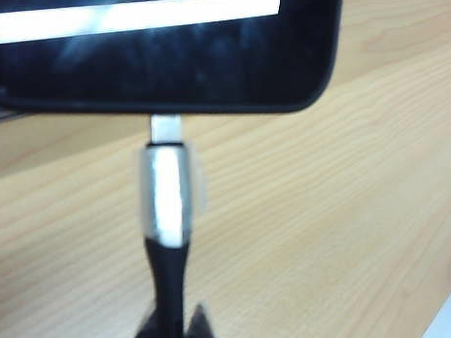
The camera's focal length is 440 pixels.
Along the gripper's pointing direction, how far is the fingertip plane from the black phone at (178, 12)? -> Approximately 0.5in
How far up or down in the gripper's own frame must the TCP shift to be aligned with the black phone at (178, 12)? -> 2.5in up
